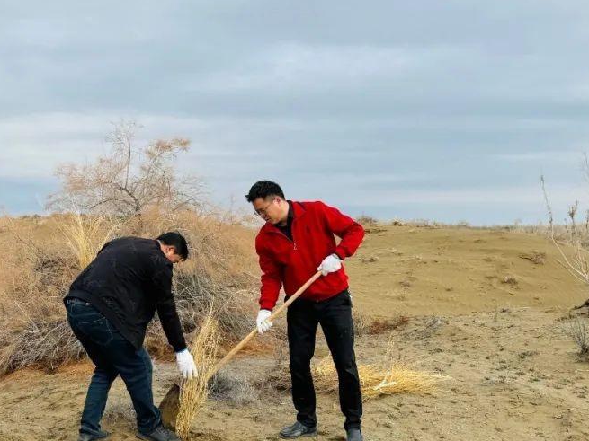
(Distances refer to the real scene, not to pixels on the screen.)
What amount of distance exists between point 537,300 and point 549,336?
445 cm

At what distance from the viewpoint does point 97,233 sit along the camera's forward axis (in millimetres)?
7813

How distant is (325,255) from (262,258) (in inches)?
18.8

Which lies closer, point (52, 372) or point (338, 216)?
point (338, 216)

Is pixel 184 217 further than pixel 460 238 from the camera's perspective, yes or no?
No

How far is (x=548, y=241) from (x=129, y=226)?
10794 mm

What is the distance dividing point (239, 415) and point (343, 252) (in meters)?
1.71

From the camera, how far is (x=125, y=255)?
14.3 feet

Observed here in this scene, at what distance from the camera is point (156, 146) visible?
8965 millimetres

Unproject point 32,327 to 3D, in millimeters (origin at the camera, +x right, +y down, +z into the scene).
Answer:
(-2914, 1191, 7495)

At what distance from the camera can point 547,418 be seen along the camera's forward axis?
5.68 meters

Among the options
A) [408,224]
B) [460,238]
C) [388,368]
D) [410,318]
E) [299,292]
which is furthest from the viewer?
[408,224]

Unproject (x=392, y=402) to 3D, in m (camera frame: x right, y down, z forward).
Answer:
(0.81, 1.52, 5.83)

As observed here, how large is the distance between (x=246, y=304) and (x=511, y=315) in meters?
3.67

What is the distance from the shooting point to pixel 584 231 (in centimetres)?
2457

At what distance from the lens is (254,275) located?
8.85 metres

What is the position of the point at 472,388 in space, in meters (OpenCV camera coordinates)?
(1.60, 1.53, 6.39)

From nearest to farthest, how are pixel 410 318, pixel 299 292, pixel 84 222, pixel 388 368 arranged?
pixel 299 292 < pixel 388 368 < pixel 84 222 < pixel 410 318

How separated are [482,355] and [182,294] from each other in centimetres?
343

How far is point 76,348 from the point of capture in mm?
7356

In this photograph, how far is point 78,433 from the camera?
4684mm

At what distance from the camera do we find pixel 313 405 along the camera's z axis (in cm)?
492

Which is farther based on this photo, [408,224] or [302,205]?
[408,224]
